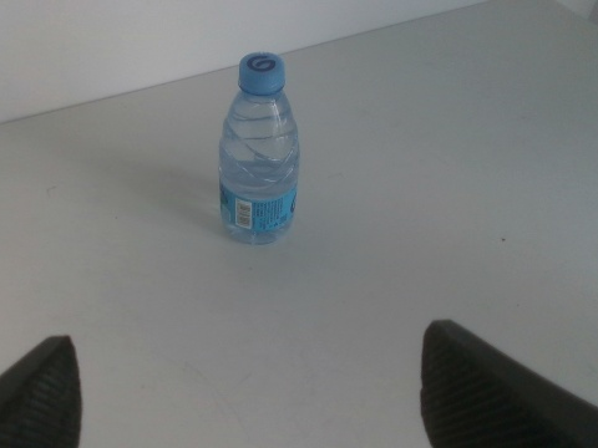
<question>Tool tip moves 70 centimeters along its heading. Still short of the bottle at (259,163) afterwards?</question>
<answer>no</answer>
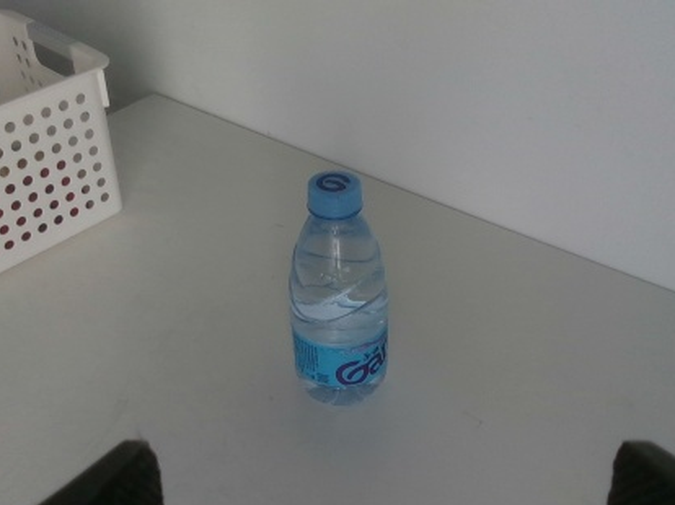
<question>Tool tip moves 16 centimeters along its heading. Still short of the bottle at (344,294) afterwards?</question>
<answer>yes</answer>
